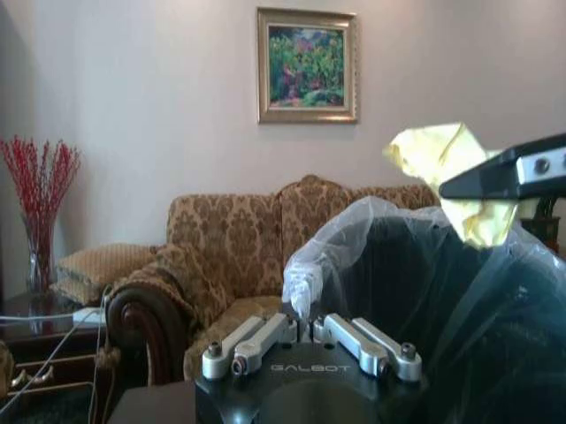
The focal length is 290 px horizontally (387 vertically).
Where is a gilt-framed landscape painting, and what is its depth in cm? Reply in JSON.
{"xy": [309, 64], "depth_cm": 227.9}
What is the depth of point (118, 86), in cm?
207.2
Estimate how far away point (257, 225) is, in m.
1.927
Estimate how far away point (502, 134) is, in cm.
257.7
